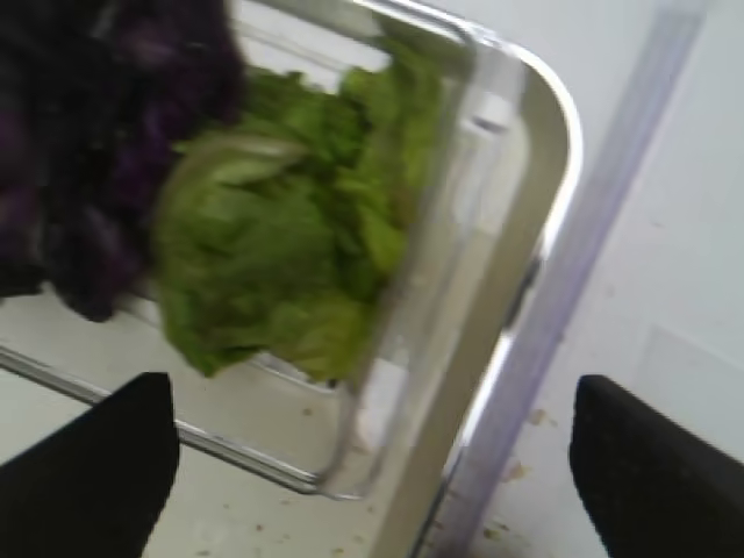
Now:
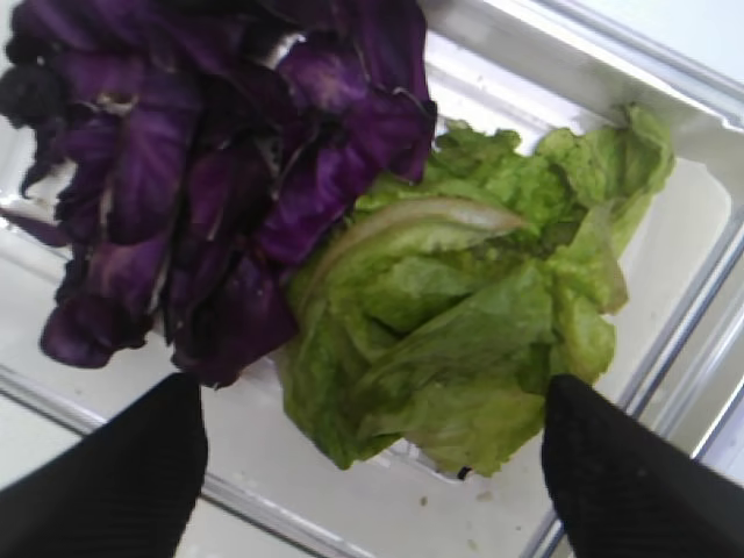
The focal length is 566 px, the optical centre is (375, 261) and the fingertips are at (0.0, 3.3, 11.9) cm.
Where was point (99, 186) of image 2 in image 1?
out of view
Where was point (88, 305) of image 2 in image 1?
out of view
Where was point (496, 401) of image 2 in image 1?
[337, 312]
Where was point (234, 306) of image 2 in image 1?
[91, 246]
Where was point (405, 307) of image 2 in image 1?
[228, 233]
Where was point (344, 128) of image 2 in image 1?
[158, 83]
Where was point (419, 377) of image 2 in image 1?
[266, 296]
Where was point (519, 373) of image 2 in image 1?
[343, 284]
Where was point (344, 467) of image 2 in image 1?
[209, 376]
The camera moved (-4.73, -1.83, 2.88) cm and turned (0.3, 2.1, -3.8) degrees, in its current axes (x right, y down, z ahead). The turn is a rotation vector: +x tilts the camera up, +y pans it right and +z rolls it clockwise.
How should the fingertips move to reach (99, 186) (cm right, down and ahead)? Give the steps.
In image 1: out of view, so can't triangulate
Estimated depth ≈ 16.0 cm
Right of the camera = (x − centre x) × depth / focal length = (99 − 375) × 16.0 / 566 = -7.8 cm
Down from the camera = (y − centre y) × depth / focal length = (186 − 261) × 16.0 / 566 = -2.1 cm
Offset = (right, down, depth) − fingertips = (-7.8, -2.1, 16.0) − (0.0, 3.3, 11.9) = (-7.8, -5.4, 4.1) cm
Is that point where the fingertips would close? no
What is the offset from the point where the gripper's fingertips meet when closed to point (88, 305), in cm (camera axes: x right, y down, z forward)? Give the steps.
In image 1: out of view, so can't triangulate
Estimated depth ≈ 15.6 cm
Right of the camera = (x − centre x) × depth / focal length = (88 − 375) × 15.6 / 566 = -7.9 cm
Down from the camera = (y − centre y) × depth / focal length = (305 − 261) × 15.6 / 566 = 1.2 cm
Offset = (right, down, depth) − fingertips = (-7.9, 1.2, 15.6) − (0.0, 3.3, 11.9) = (-7.9, -2.1, 3.7) cm
Is that point where the fingertips would close? no
